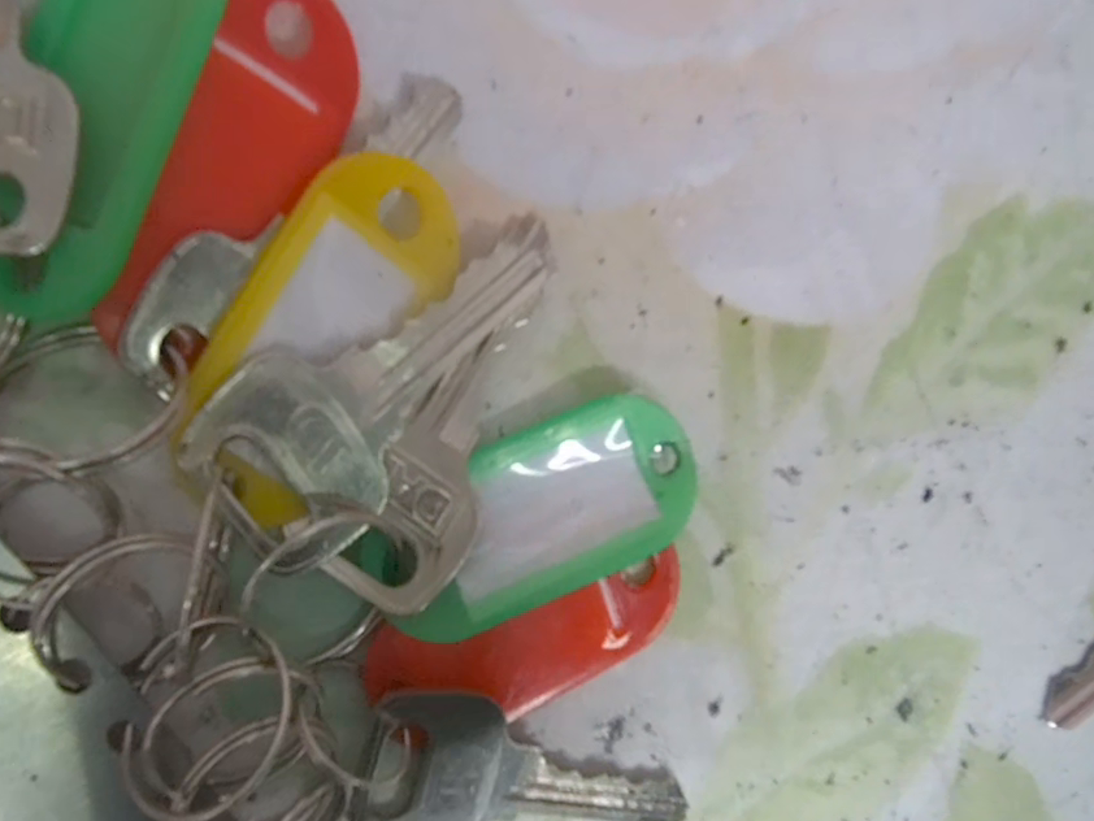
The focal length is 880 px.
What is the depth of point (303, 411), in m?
0.111
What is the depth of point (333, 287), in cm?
11.1
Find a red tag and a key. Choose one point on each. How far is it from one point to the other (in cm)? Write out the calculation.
Red tag: at (533, 657), depth ≈ 12.5 cm
Key: at (455, 765), depth ≈ 12.4 cm
Gap in the image plane ≈ 1.8 cm
Depth gap = 12.5 - 12.4 = 0.1 cm
Distance = √(gap in the image plane² + depth gap²) = √(1.8² + 0.1²) = 1.8 cm
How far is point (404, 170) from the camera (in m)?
0.111
